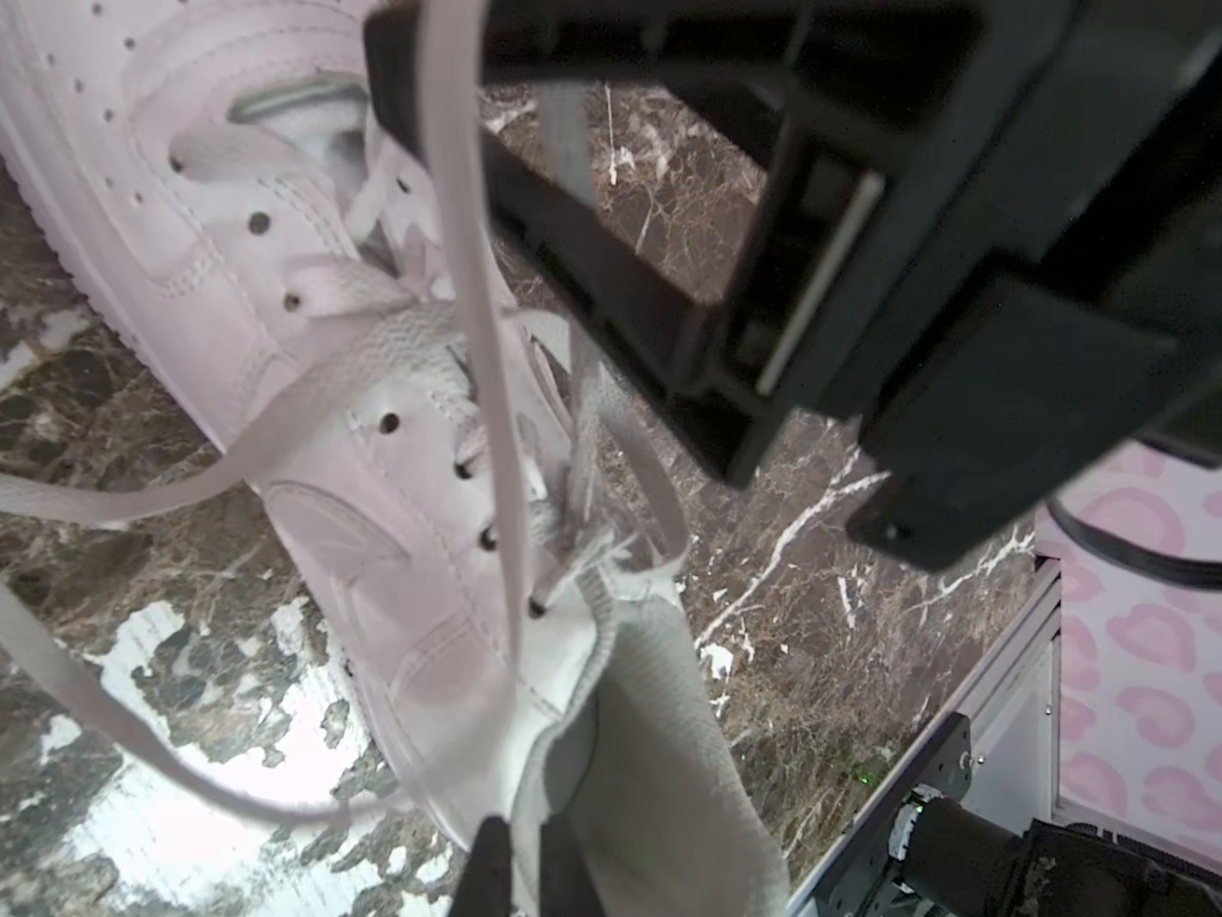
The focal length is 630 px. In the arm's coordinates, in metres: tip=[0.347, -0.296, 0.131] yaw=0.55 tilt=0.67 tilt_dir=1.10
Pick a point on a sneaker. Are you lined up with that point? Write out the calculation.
Sneaker: at (162, 63)
Spot straight below the gripper: (290, 626)
Offset right in the image: about -0.034 m
Offset up in the image: about 0.116 m
Image right, in the arm's axes = (cos(yaw), sin(yaw)) = (cos(0.55), sin(0.55)) = (0.853, 0.523)
Image up, in the arm's axes = (-sin(yaw), cos(yaw)) = (-0.523, 0.853)
Move = offset right * image right + offset up * image up = -0.034 * (0.853, 0.523) + 0.116 * (-0.523, 0.853) = (-0.090, 0.081) m
New position = tip + move = (0.347, -0.296) + (-0.090, 0.081) = (0.257, -0.215) m
Distance to move = sqrt((-0.090)^2 + 0.081^2) = 0.121 m
Lined up (within 0.02 m)? 0.121 >= 0.02, so no
